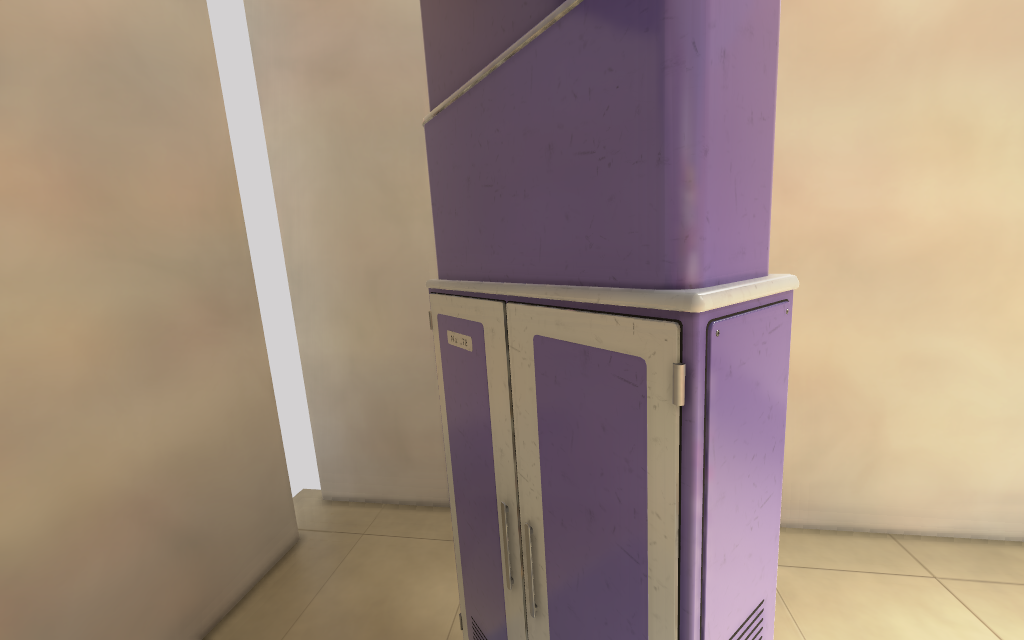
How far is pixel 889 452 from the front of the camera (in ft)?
4.133

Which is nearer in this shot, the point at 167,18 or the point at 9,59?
the point at 9,59

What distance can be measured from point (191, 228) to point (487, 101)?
1.065 m

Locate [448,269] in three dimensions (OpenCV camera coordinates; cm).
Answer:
(-10.0, -8.0, 62.1)

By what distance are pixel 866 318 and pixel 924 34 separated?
0.779 m

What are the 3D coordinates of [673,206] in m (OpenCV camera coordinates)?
(0.122, -0.086, 0.296)

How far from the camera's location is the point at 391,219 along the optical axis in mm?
1417

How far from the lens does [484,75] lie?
462 millimetres

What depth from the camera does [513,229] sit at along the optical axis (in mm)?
463

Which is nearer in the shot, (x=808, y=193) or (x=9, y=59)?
(x=9, y=59)

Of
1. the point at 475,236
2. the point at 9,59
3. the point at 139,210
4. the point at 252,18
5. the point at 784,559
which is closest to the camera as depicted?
the point at 475,236

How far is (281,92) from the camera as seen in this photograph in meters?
1.406

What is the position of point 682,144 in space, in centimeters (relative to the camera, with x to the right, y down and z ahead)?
(12.4, -12.8, 28.7)

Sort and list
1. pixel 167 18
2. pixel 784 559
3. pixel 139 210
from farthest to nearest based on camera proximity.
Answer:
1. pixel 784 559
2. pixel 167 18
3. pixel 139 210

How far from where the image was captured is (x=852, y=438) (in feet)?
4.173

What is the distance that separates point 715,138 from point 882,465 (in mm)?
1553

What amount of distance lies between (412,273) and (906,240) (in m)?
1.547

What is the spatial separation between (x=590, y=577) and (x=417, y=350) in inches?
45.99

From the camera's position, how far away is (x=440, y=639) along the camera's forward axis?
1.041 metres

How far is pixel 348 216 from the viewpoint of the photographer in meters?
1.444

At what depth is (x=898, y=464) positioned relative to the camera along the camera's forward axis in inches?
49.66

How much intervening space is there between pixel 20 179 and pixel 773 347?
4.241 ft

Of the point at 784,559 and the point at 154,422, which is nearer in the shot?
the point at 154,422
